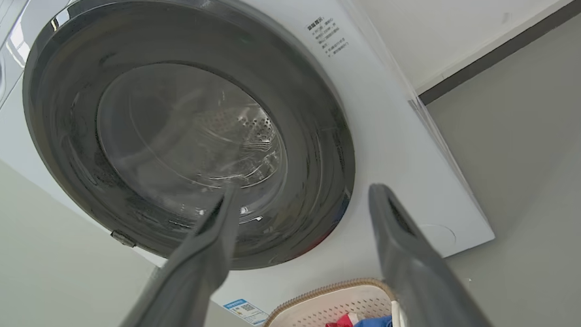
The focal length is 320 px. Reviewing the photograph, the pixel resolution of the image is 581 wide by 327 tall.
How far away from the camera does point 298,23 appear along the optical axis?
0.38 meters

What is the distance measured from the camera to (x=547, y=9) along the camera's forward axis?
2.807 feet

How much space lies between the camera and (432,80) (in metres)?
1.00

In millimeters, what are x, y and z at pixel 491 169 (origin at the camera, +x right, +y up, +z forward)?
(455, -12, 714)

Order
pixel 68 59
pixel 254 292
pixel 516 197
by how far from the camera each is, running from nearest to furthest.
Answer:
pixel 68 59 < pixel 516 197 < pixel 254 292

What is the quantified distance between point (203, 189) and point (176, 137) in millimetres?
118

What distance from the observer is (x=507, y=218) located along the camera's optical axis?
1.994 ft

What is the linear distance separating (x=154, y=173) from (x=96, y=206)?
111 mm

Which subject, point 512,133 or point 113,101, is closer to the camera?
point 113,101

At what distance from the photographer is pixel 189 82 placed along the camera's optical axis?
465 mm

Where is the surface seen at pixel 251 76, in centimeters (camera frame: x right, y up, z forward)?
(-4.8, 10.5, 39.8)

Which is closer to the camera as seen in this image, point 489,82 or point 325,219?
point 325,219

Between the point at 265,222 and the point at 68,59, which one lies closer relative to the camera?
the point at 68,59

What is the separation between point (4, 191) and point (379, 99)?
1353mm

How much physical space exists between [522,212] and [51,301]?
144.9cm

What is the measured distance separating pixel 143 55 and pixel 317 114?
8.89 inches

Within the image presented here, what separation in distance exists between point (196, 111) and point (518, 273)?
0.60 m

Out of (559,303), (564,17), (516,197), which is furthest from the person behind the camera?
(564,17)

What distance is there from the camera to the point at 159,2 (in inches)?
13.62

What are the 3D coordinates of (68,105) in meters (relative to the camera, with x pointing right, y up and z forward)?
(-0.314, 0.082, 0.462)

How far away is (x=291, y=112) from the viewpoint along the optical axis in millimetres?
419

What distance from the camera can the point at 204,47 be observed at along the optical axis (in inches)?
15.01

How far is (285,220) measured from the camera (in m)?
0.53
